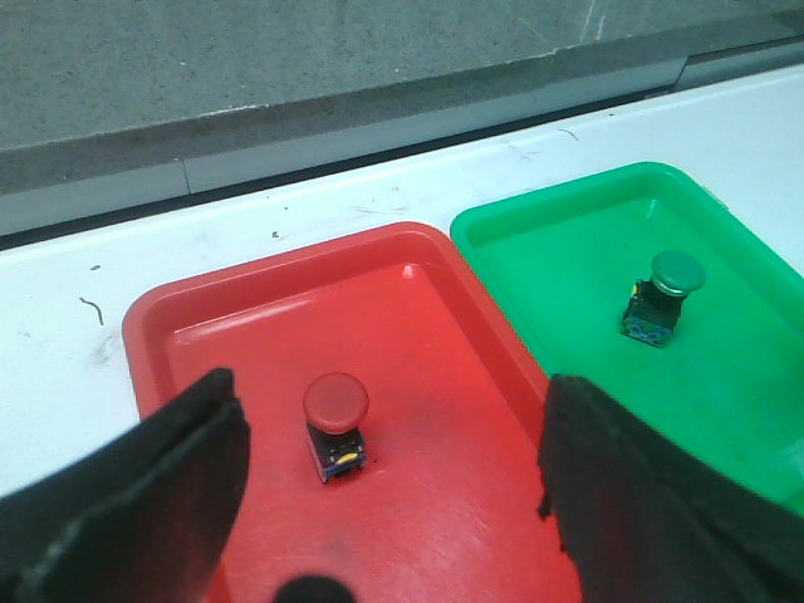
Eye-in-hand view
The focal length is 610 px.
Q1. Where in 3D space is the green button, relative to the camera? Use the camera axes x forward, y right, z up and give the answer in m.
A1. 0.478, 0.214, -0.002

